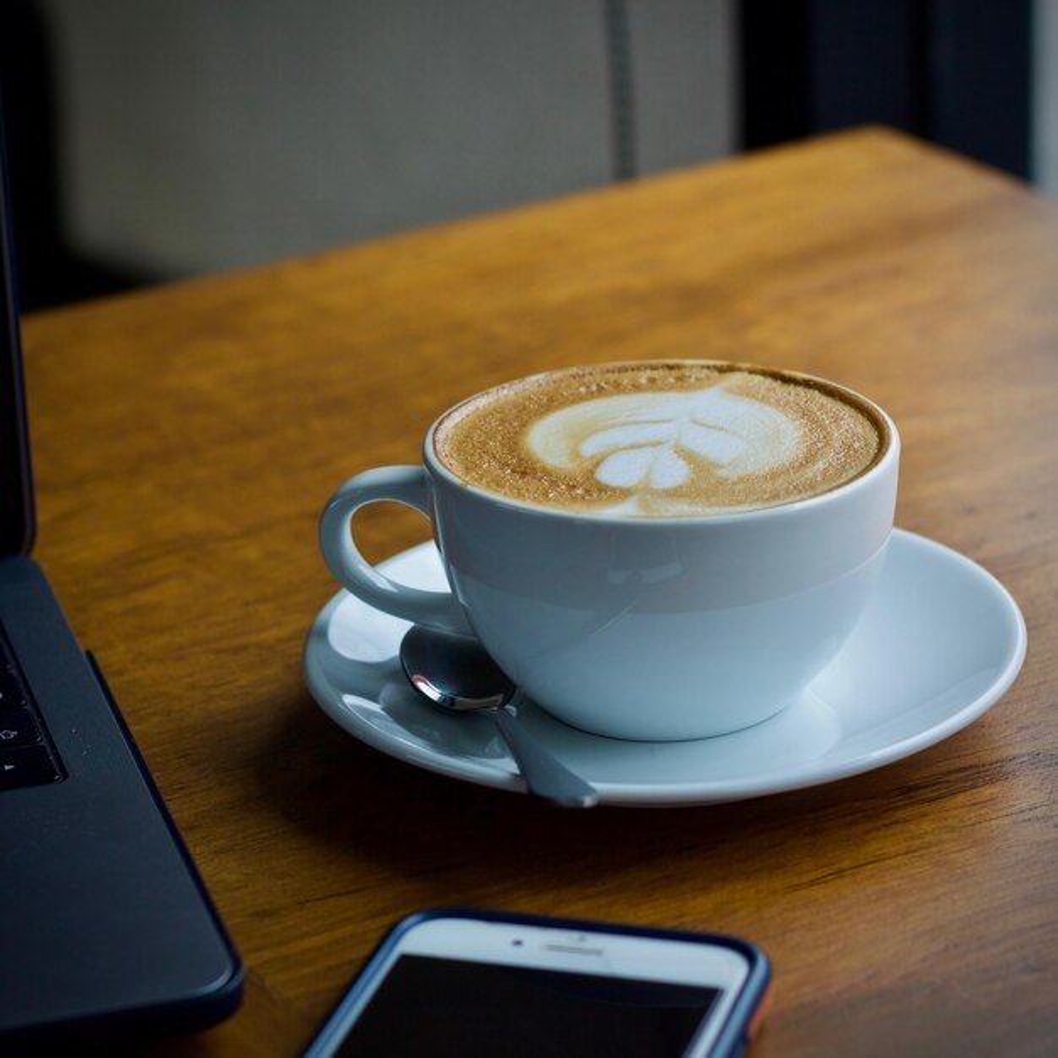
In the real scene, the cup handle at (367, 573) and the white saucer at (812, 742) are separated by 107mm, point to point.
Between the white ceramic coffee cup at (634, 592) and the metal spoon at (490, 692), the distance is 58mm.
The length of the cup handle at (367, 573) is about 37mm.
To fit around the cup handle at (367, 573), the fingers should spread 25mm.
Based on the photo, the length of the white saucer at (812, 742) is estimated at 147mm.
